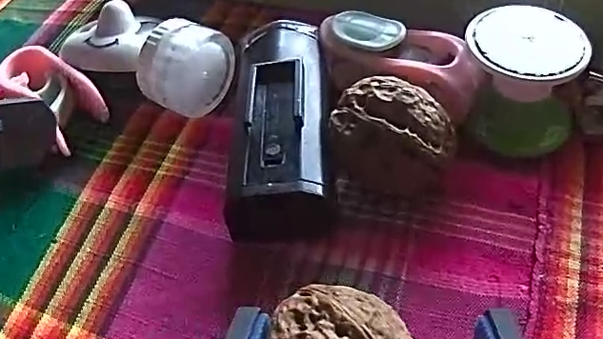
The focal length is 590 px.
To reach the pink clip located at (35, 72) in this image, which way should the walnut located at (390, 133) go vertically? Up
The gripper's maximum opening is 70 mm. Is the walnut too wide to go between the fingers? No
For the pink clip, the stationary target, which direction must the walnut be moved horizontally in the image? Left
